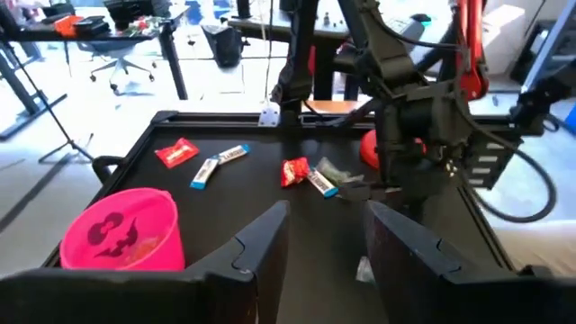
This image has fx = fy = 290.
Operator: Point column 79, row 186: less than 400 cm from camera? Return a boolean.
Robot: True
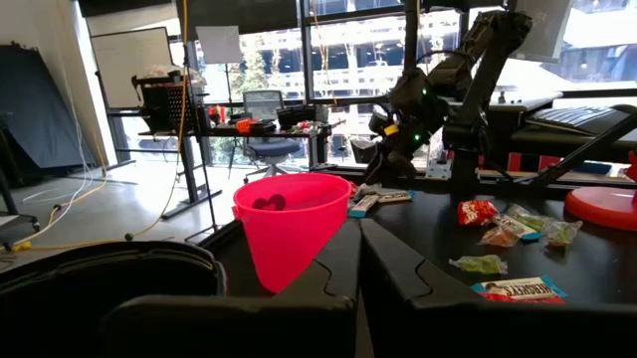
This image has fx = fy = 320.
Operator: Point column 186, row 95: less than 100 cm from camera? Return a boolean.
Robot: False
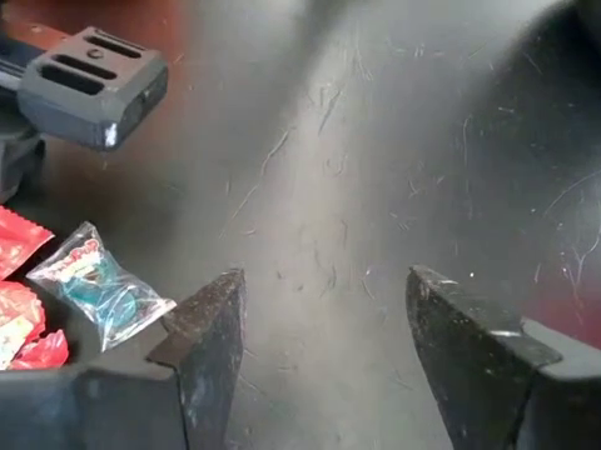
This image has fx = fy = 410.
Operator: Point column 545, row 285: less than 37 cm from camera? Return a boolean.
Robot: True
